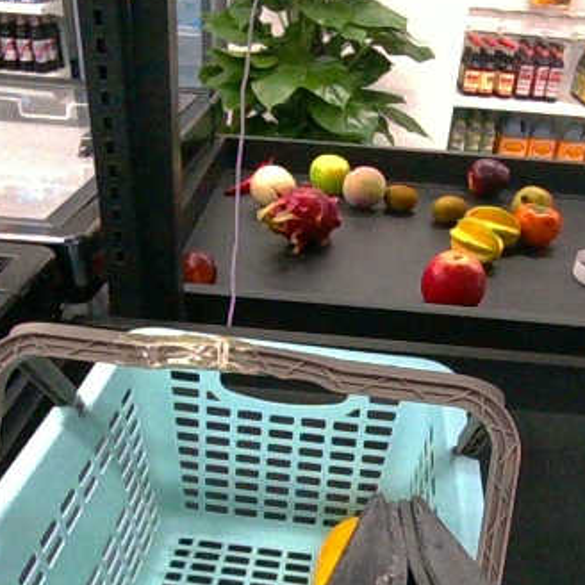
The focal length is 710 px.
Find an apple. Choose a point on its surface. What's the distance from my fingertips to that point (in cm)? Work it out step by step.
Where the fingertips would meet: pixel (392, 514), depth ≈ 10.2 cm
Apple: pixel (453, 280), depth ≈ 105.1 cm
Ahead = object depth - fingertip depth = 105.1 - 10.2 = 94.9 cm
Right of the fingertips ≈ 18.7 cm
Down from the fingertips ≈ -17.2 cm
Straight-line distance = √(ahead² + right² + down²) = √(94.9² + 18.7² + (-17.2)²) = 98.2 cm
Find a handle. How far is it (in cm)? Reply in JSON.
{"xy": [32, 339], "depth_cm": 37.1}
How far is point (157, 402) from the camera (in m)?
0.61
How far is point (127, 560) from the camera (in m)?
0.59
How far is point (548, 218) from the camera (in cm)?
127.9
